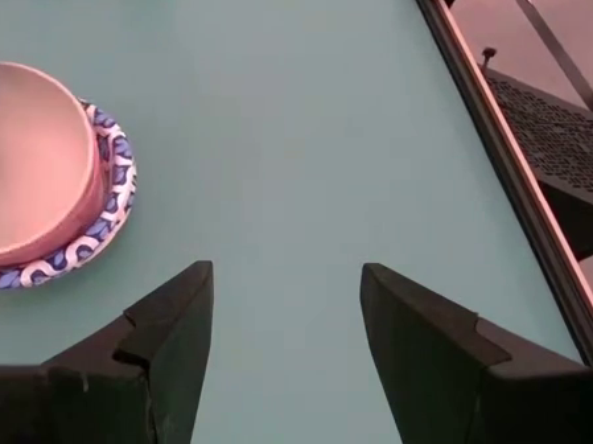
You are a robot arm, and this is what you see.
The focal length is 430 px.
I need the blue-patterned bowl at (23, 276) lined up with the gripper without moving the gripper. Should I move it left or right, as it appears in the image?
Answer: Right
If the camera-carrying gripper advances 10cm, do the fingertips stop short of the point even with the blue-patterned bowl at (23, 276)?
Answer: Yes
